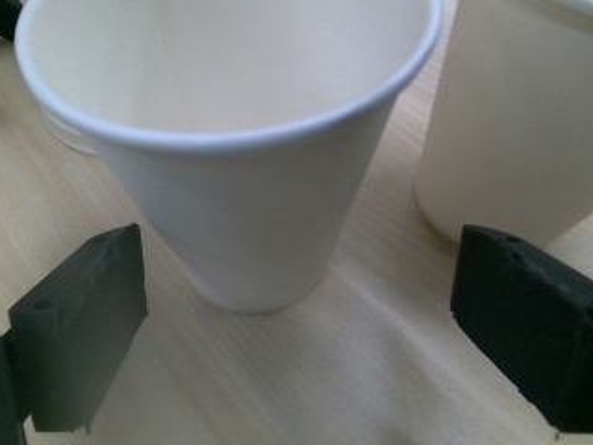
Q1. how far away is the white paper cup at (243, 139) from point (282, 286)
[inches] Digits only.
A1. 2.8

Q2. Quick one: depth of the white paper cup at (243, 139)? [inches] Digits only.
A2. 2.1

Q3. Distance of point (449, 329) relative to point (314, 67)? [inches] Digits only.
A3. 3.6

Q4. Seen from the camera, which is farther off, point (314, 67) or point (245, 247)?
A4. point (314, 67)

Q5. Which is the more faraway one, point (128, 84) or point (449, 329)?
A5. point (449, 329)

Q6. How far from the camera would you say point (460, 286) is? [inches] Digits only.
A6. 3.8

